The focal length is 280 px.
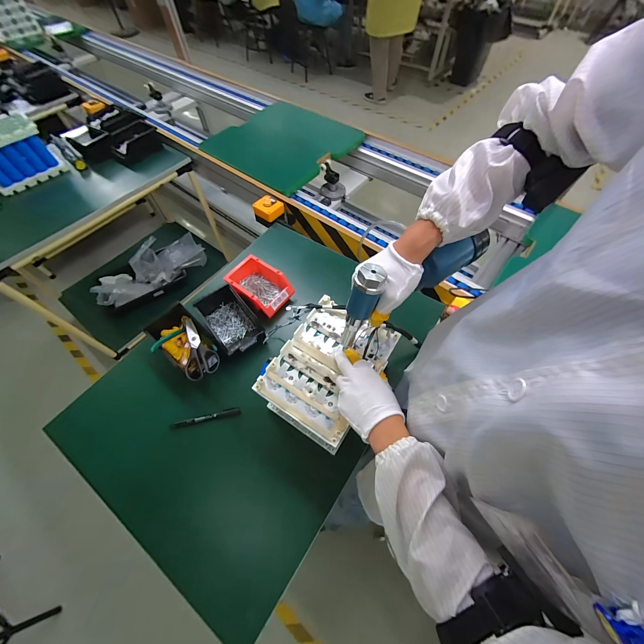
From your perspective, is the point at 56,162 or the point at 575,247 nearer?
the point at 575,247

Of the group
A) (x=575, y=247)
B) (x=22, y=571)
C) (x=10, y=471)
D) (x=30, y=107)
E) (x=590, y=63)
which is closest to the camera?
(x=575, y=247)

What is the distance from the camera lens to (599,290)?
0.194 metres

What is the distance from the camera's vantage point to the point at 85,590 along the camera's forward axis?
121.0 centimetres

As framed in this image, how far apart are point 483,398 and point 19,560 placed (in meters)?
1.983

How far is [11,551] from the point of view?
119.7 centimetres

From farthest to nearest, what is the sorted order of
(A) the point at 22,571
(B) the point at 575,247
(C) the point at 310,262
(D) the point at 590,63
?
(A) the point at 22,571 > (C) the point at 310,262 > (D) the point at 590,63 > (B) the point at 575,247

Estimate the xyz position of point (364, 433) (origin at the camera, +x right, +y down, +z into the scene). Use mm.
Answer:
(60, 158, 388)

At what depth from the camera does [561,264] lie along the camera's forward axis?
227mm

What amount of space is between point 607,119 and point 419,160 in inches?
40.02

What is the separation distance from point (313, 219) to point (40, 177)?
1.236 meters

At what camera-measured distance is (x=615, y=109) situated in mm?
254

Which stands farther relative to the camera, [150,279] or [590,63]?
[150,279]

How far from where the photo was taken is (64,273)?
6.886 ft

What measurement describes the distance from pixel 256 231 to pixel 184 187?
618 mm

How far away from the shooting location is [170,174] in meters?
1.242

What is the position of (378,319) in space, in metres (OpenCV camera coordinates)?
(0.084, -0.004, 0.411)

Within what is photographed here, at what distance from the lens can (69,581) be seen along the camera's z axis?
1.208 m

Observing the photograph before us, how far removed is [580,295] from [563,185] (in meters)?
0.212

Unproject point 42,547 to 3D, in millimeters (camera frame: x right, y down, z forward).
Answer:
(-1286, 1037, 1267)

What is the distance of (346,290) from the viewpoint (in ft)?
2.914

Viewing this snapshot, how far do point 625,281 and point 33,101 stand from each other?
9.195 feet

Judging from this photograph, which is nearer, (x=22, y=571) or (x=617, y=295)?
(x=617, y=295)
